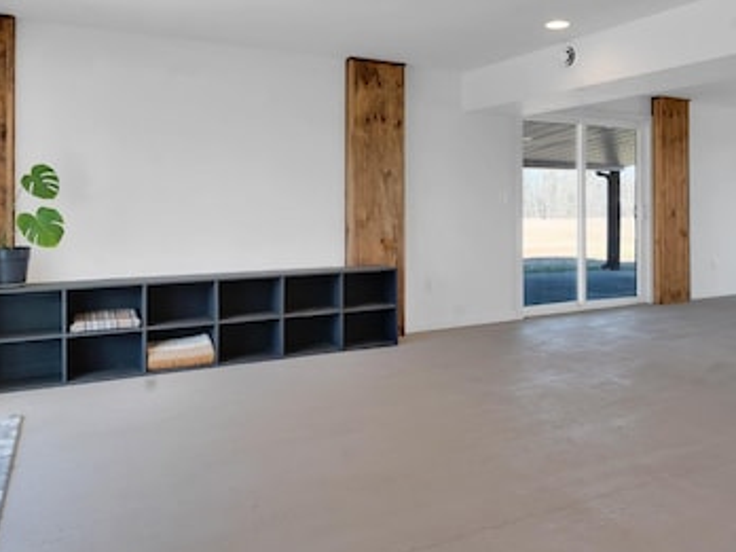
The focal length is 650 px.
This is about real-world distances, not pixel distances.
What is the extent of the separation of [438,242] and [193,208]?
2311mm

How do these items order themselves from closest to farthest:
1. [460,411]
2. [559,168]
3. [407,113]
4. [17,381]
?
[460,411], [17,381], [407,113], [559,168]

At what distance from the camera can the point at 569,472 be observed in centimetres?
289

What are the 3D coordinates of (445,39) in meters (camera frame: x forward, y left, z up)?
(4.88, -0.60, 1.85)

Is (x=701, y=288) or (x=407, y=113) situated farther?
(x=701, y=288)

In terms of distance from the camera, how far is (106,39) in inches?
187

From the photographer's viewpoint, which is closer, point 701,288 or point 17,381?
point 17,381

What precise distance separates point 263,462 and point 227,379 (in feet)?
5.06

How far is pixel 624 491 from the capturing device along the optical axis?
270cm

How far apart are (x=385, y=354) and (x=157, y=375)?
1.70 meters

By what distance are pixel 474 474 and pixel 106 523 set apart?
1462mm

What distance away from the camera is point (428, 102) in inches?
237

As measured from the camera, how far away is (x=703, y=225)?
7996mm

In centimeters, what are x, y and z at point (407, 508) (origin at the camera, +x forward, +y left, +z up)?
(259, -16, -88)

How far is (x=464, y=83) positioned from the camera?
6.17 metres

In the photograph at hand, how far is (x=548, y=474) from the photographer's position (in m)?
2.87

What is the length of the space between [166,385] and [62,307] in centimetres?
89

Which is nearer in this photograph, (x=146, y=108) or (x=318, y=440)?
(x=318, y=440)

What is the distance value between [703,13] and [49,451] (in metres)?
4.36

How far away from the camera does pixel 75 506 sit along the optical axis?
2.69 meters

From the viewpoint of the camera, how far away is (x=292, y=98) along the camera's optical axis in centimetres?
545

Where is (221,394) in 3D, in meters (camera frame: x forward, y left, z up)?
(4.20, 0.91, -0.72)

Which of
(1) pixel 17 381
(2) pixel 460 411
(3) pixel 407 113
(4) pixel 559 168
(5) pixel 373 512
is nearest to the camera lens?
(5) pixel 373 512
